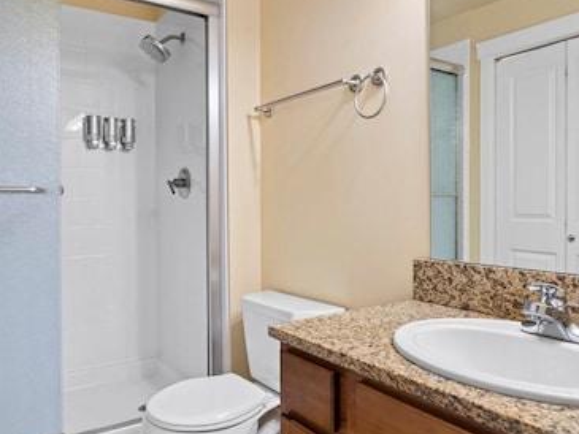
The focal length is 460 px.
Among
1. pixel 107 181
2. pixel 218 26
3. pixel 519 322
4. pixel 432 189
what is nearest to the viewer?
pixel 519 322

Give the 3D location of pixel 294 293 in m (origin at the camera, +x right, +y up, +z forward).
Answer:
(0.01, -0.32, 1.94)

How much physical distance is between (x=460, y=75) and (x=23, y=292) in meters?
1.66

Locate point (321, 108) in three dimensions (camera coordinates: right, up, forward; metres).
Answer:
(0.12, 0.42, 1.77)

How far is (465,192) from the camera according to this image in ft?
4.45

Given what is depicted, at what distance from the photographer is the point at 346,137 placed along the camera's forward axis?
1.67m

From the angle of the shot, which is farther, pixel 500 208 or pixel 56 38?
pixel 56 38

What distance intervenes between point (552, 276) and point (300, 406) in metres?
0.66

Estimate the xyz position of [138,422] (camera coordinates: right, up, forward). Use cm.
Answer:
(-65, -88, 194)

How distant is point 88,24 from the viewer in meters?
2.47

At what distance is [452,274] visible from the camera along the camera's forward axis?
4.34 ft

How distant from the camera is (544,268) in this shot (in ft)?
3.84

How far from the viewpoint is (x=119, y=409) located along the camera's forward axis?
89.3 inches

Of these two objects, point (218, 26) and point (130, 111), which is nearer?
point (218, 26)

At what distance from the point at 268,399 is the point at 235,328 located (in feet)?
1.82

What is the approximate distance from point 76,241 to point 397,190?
6.12ft

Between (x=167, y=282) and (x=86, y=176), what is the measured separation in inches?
30.5

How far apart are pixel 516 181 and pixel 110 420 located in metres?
1.96

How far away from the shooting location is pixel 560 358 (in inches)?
38.3

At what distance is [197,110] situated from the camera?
222 cm

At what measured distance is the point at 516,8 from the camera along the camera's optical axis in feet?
4.03

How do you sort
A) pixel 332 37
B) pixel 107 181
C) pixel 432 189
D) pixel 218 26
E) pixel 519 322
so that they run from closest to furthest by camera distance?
pixel 519 322
pixel 432 189
pixel 332 37
pixel 218 26
pixel 107 181

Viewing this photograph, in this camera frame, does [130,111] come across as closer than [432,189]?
No
